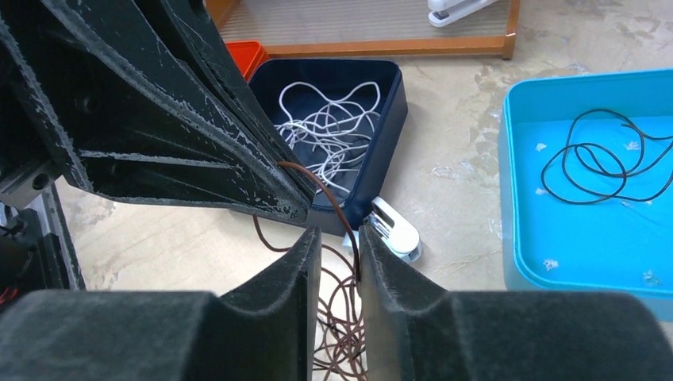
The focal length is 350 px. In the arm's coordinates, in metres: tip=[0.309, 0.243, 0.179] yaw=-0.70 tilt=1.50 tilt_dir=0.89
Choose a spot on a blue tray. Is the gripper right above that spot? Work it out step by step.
Blue tray: pixel (597, 246)
Spot straight below the gripper: (399, 325)
Offset right in the image ≈ 0.162 m
Offset up in the image ≈ 0.047 m
Image right, in the arm's axes = (cos(yaw), sin(yaw)) = (cos(-0.70), sin(-0.70)) = (0.765, -0.644)
Image up, in the arm's axes = (-sin(yaw), cos(yaw)) = (0.644, 0.765)
Move = offset right × image right + offset up × image up = 0.162 × (0.765, -0.644) + 0.047 × (0.644, 0.765) = (0.154, -0.068) m
Goal = tip + move = (0.309, 0.243) + (0.154, -0.068) = (0.463, 0.175) m
Length of the move = √(0.154² + (-0.068)²) = 0.168 m
Lined up (within 0.02 m)? 0.168 ≥ 0.02, so no
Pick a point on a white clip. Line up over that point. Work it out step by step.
White clip: pixel (398, 233)
Spot straight below the gripper: (399, 325)
Offset right in the image ≈ 0.011 m
Offset up in the image ≈ 0.068 m
Image right, in the arm's axes = (cos(yaw), sin(yaw)) = (cos(-0.70), sin(-0.70)) = (0.765, -0.644)
Image up, in the arm's axes = (-sin(yaw), cos(yaw)) = (0.644, 0.765)
Move = offset right × image right + offset up × image up = 0.011 × (0.765, -0.644) + 0.068 × (0.644, 0.765) = (0.052, 0.045) m
Goal = tip + move = (0.309, 0.243) + (0.052, 0.045) = (0.361, 0.288) m
Length of the move = √(0.052² + 0.045²) = 0.069 m
Already lined up (within 0.02 m)? 0.069 ≥ 0.02, so no
